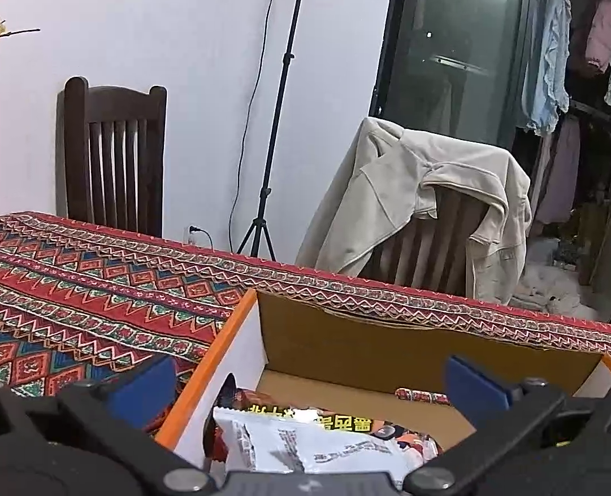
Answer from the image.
Query: Is the point at [538, 419] less than 0.03 m out from the lens?
Options: Yes | No
Result: No
Query: how about the point at [450, 53], is it farther than 1.1 m from the camera
Options: No | Yes
Result: Yes
Query: Please report the distance between the lens and the point at [38, 326].
Options: 0.17 m | 0.32 m
Result: 0.32 m
Query: Tell me the distance from the viewpoint to the point at [544, 489].
Options: 0.11 m | 0.05 m | 0.07 m | 0.03 m
Result: 0.05 m
